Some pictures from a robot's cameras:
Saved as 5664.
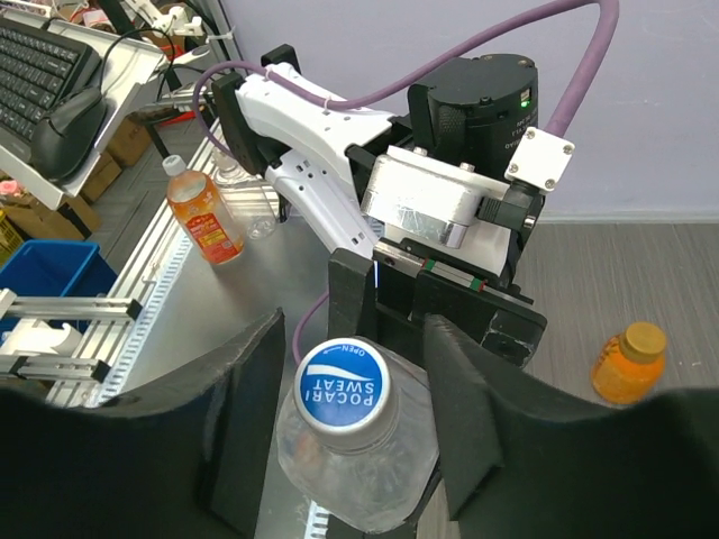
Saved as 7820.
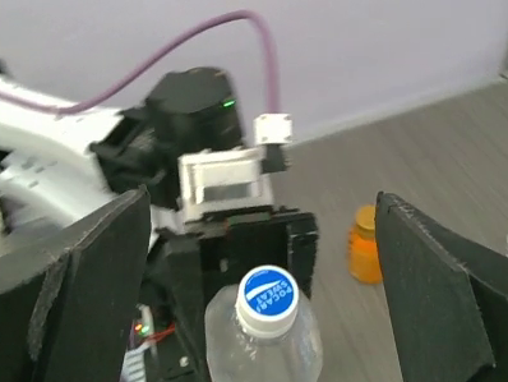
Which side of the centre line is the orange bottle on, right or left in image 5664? right
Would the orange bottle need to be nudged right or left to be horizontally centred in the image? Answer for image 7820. left
